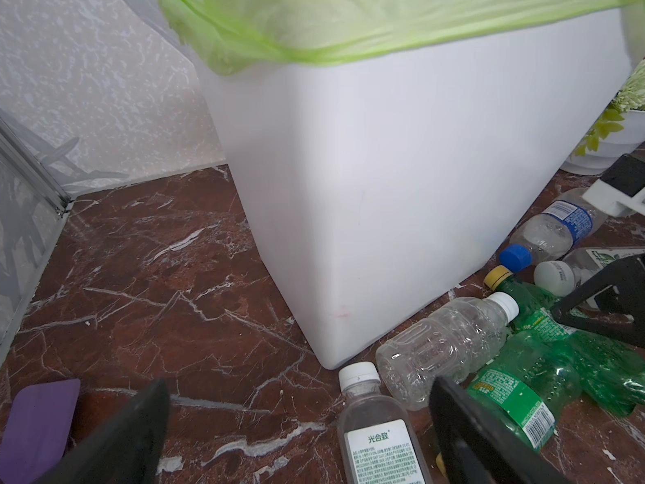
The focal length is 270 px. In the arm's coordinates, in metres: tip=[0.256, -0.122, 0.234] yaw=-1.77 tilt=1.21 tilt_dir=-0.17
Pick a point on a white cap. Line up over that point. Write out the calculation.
White cap: pixel (359, 372)
Going straight down, the gripper lands at: (312, 467)
Offset right in the image ≈ 0.051 m
Offset up in the image ≈ 0.066 m
Image right, in the arm's axes = (cos(yaw), sin(yaw)) = (cos(-1.77), sin(-1.77)) = (-0.198, -0.980)
Image up, in the arm's axes = (-sin(yaw), cos(yaw)) = (0.980, -0.198)
Move = offset right × image right + offset up × image up = 0.051 × (-0.198, -0.980) + 0.066 × (0.980, -0.198) = (0.055, -0.063) m
New position = tip + move = (0.256, -0.122) + (0.055, -0.063) = (0.311, -0.185) m
Length of the move = √(0.055² + (-0.063)²) = 0.084 m
Lined up already (within 0.02 m)? 0.084 ≥ 0.02, so no
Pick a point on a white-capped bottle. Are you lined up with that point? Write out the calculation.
White-capped bottle: pixel (452, 342)
Going straight down, the gripper lands at: (312, 467)
Offset right in the image ≈ 0.138 m
Offset up in the image ≈ 0.081 m
Image right, in the arm's axes = (cos(yaw), sin(yaw)) = (cos(-1.77), sin(-1.77)) = (-0.198, -0.980)
Image up, in the arm's axes = (-sin(yaw), cos(yaw)) = (0.980, -0.198)
Move = offset right × image right + offset up × image up = 0.138 × (-0.198, -0.980) + 0.081 × (0.980, -0.198) = (0.052, -0.151) m
New position = tip + move = (0.256, -0.122) + (0.052, -0.151) = (0.308, -0.273) m
Length of the move = √(0.052² + (-0.151)²) = 0.160 m
Lined up (within 0.02 m)? 0.160 ≥ 0.02, so no
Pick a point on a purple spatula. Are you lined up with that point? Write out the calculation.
Purple spatula: pixel (44, 404)
Going straight down, the gripper lands at: (312, 467)
Offset right in the image ≈ -0.286 m
Offset up in the image ≈ 0.053 m
Image right, in the arm's axes = (cos(yaw), sin(yaw)) = (cos(-1.77), sin(-1.77)) = (-0.198, -0.980)
Image up, in the arm's axes = (-sin(yaw), cos(yaw)) = (0.980, -0.198)
Move = offset right × image right + offset up × image up = -0.286 × (-0.198, -0.980) + 0.053 × (0.980, -0.198) = (0.109, 0.270) m
New position = tip + move = (0.256, -0.122) + (0.109, 0.270) = (0.365, 0.148) m
Length of the move = √(0.109² + 0.270²) = 0.291 m
Lined up (within 0.02 m)? 0.291 ≥ 0.02, so no
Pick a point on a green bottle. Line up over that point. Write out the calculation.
Green bottle: pixel (621, 380)
Going straight down, the gripper lands at: (312, 467)
Offset right in the image ≈ 0.285 m
Offset up in the image ≈ 0.052 m
Image right, in the arm's axes = (cos(yaw), sin(yaw)) = (cos(-1.77), sin(-1.77)) = (-0.198, -0.980)
Image up, in the arm's axes = (-sin(yaw), cos(yaw)) = (0.980, -0.198)
Move = offset right × image right + offset up × image up = 0.285 × (-0.198, -0.980) + 0.052 × (0.980, -0.198) = (-0.005, -0.290) m
New position = tip + move = (0.256, -0.122) + (-0.005, -0.290) = (0.251, -0.412) m
Length of the move = √((-0.005)² + (-0.290)²) = 0.290 m
Lined up already (within 0.02 m)? 0.290 ≥ 0.02, so no
